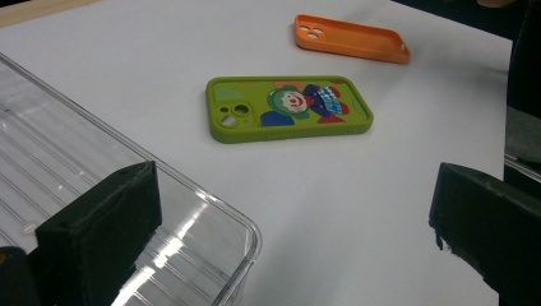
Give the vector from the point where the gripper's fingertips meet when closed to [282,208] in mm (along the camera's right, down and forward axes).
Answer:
(-1, 32, 84)

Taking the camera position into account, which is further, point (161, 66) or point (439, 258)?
point (161, 66)

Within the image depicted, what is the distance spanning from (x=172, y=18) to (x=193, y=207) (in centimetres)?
27.6

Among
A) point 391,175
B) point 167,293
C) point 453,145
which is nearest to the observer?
point 167,293

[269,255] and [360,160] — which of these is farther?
[360,160]

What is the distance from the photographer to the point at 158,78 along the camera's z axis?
27.2 centimetres

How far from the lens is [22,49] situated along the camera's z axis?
273 mm

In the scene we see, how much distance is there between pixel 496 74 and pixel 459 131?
0.564ft

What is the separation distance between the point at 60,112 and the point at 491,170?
384 millimetres

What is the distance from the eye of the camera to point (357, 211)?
0.21m

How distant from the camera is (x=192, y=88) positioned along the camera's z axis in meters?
0.27

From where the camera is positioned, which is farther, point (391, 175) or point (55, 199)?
point (391, 175)

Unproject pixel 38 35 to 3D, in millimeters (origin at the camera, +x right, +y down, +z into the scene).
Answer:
(-246, -125, 291)

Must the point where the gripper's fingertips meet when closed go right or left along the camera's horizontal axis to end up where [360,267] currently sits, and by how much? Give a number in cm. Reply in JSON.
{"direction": "right", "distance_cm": 4.8}

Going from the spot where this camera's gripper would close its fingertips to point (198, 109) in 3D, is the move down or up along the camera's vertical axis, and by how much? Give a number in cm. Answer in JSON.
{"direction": "up", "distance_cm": 4.8}

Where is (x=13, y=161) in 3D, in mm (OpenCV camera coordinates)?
(-179, 6, 191)

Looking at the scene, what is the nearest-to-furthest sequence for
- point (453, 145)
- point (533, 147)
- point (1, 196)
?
point (1, 196) < point (453, 145) < point (533, 147)

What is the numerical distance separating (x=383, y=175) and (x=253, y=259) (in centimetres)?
13.2

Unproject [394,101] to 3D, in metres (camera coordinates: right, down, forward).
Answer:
(0.137, -0.057, 0.303)

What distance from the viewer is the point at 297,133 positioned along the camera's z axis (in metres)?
0.24

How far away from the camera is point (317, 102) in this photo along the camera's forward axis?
0.26 metres

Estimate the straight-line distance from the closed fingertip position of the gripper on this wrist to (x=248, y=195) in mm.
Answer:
93

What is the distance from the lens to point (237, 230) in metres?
0.18

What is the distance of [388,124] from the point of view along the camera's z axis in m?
0.28

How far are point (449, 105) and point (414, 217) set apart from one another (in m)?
0.18

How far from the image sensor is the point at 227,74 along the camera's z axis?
292 millimetres

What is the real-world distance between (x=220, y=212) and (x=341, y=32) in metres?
0.32
